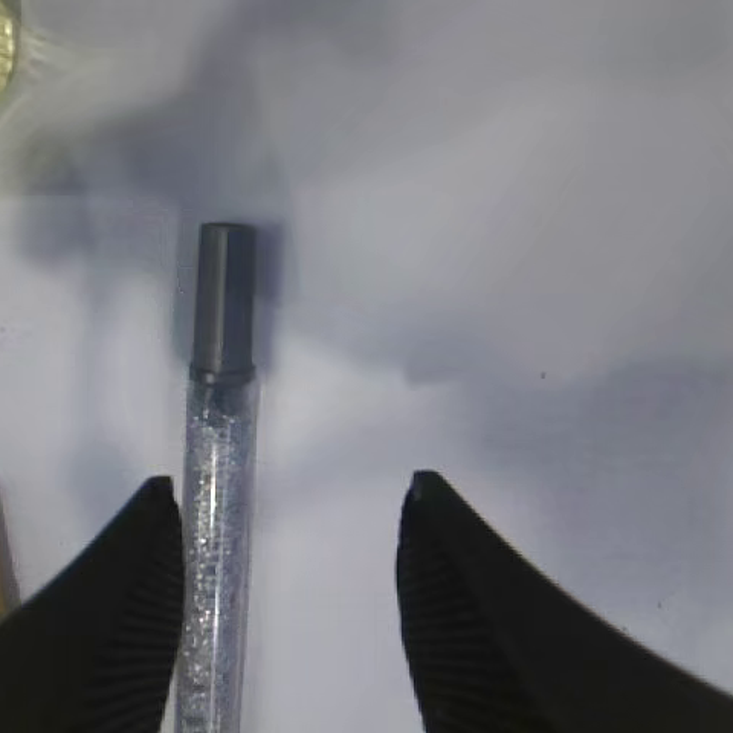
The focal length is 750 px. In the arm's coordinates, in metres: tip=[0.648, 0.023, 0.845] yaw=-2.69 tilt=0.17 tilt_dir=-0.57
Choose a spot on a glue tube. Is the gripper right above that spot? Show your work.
Glue tube: at (217, 506)
Going straight down, the gripper lands at: (300, 396)
Gap right in the picture: about -0.018 m
Gap up in the picture: about -0.023 m
Picture right, in the arm's axes = (cos(yaw), sin(yaw)) = (cos(-2.69), sin(-2.69)) = (-0.900, -0.436)
Picture up, in the arm's axes = (-sin(yaw), cos(yaw)) = (0.436, -0.900)
Move = gap right * picture right + gap up * picture up = -0.018 * (-0.900, -0.436) + (-0.023) * (0.436, -0.900) = (0.006, 0.029) m
Goal = tip + move = (0.648, 0.023) + (0.006, 0.029) = (0.654, 0.052) m
Length of the move = sqrt(0.006^2 + 0.029^2) = 0.030 m
Lined up (within 0.02 m)? 0.030 >= 0.02, so no
